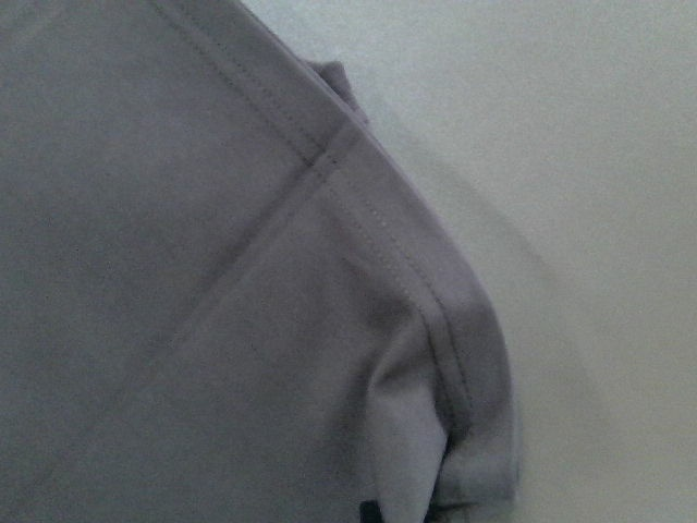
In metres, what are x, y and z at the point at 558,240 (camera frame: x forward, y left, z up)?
(0.159, -0.066, 0.006)

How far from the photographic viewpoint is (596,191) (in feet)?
0.526

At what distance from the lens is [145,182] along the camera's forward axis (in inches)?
6.53

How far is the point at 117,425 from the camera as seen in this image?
159 mm

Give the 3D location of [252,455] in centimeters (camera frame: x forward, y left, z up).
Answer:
(15.4, 3.0, -6.0)

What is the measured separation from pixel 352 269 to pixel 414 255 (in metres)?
0.020

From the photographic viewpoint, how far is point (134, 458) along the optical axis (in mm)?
157

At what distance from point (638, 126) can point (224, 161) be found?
134 mm

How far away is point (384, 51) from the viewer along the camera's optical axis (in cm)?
17.0

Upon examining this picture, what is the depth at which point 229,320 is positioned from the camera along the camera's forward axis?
15.9 cm

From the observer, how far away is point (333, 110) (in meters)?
0.163

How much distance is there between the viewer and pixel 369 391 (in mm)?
151

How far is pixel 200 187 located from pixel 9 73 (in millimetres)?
83

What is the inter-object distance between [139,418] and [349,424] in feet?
0.216

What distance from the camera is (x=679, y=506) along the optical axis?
148 mm

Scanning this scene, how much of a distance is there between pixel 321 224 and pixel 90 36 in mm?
107

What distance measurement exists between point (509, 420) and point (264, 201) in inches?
3.95

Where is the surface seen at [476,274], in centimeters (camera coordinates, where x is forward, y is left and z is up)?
(16.0, -4.0, -0.5)
